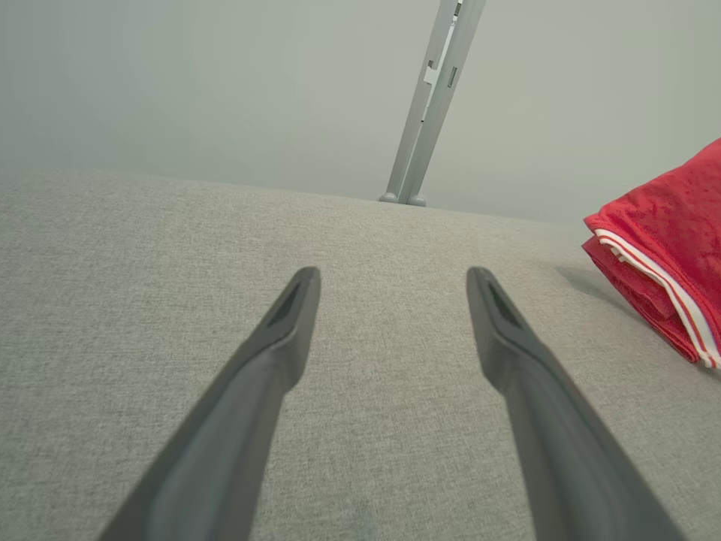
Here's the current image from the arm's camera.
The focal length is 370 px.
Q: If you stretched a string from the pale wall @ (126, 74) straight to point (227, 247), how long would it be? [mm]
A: 459mm or so.
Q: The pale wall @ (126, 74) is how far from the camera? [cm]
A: Its depth is about 54.4cm.
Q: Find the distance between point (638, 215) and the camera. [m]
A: Point (638, 215) sits about 0.317m away.
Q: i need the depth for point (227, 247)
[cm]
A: It's roughly 27.8cm from the lens.
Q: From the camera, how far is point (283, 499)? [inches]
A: The depth is 6.1in.
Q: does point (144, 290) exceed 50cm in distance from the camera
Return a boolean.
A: false
